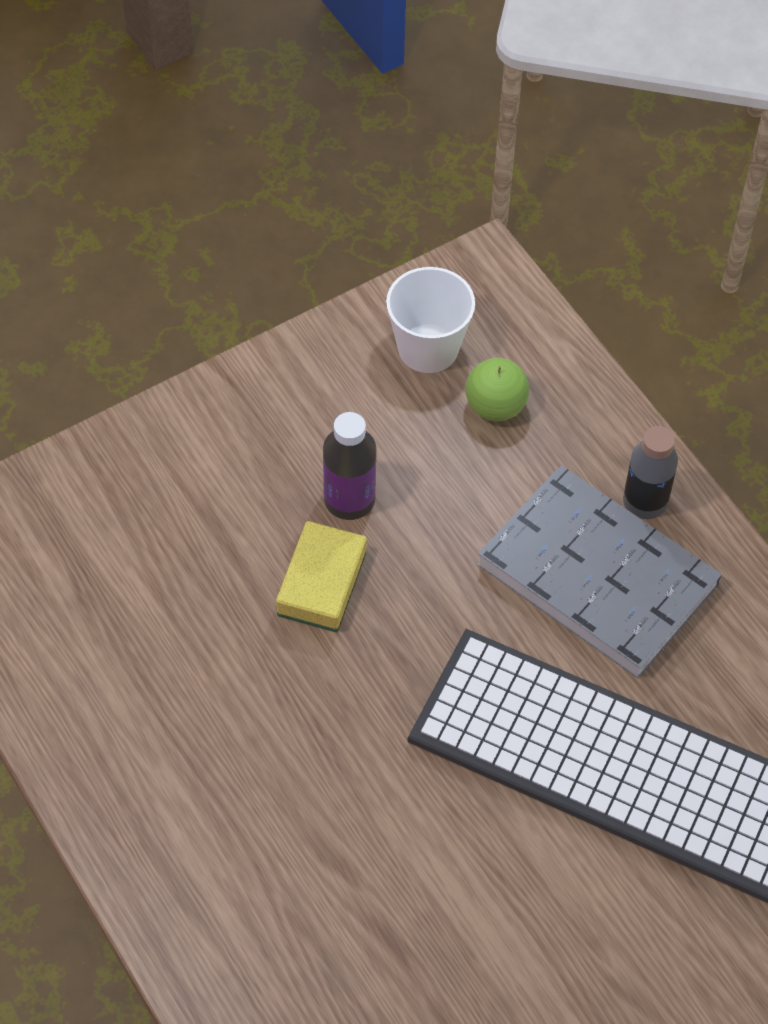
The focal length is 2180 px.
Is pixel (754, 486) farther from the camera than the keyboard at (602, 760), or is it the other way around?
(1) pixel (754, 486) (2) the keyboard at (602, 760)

1

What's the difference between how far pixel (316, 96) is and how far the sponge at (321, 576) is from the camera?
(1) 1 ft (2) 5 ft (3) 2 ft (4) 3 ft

2

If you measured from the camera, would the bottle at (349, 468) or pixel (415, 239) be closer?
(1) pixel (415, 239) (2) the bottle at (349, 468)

2

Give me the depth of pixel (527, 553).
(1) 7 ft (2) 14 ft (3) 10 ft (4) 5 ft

1

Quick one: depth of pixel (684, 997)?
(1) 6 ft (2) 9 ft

1

